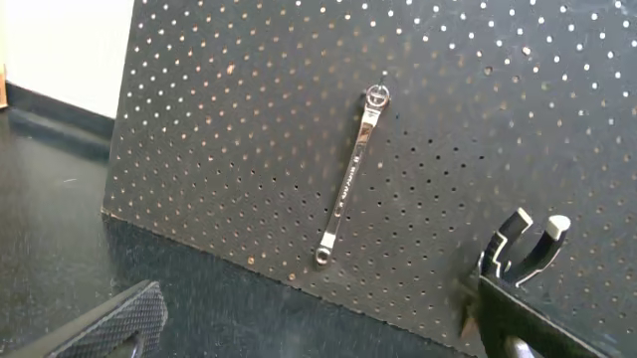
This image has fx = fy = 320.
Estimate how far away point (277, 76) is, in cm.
34.1
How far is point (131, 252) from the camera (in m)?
0.367
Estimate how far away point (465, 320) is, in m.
0.346
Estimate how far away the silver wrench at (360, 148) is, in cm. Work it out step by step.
Actual size ~ 19.9 cm
Edges: (324, 264), (381, 85)
Size in the image = sqrt((381 - 324)**2 + (264 - 85)**2) = 188 px
Depth = focal length * actual size / size in the image = 320 * 19.9 / 188 = 33.9 cm
